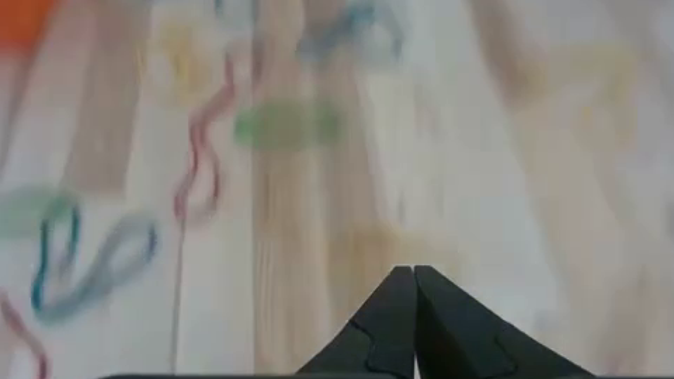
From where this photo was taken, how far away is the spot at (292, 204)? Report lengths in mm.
294
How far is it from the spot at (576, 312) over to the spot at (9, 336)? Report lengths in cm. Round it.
32
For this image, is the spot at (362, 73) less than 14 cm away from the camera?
no
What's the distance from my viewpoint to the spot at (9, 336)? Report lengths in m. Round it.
0.27
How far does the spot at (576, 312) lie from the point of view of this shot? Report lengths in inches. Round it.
9
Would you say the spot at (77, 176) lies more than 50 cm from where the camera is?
no
